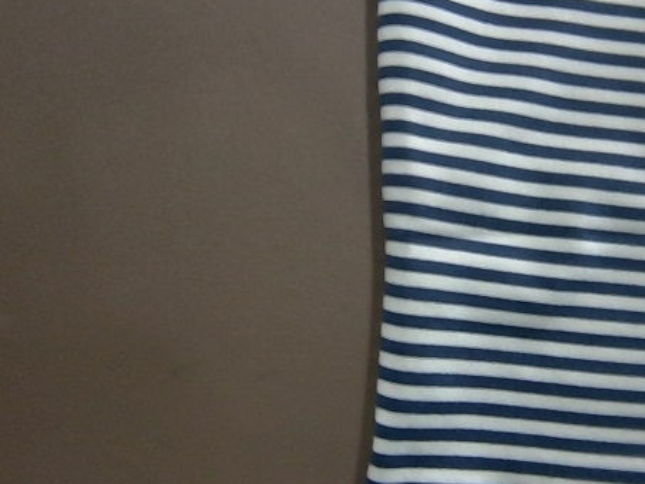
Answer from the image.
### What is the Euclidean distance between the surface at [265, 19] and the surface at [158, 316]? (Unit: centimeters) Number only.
7.8

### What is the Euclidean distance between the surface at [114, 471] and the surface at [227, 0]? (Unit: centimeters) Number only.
11.7

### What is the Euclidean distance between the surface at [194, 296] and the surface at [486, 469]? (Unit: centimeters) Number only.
8.1

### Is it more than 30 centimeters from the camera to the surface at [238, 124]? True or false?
false

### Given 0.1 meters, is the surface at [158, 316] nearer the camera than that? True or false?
false

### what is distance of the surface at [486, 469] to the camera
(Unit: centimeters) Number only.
15.9

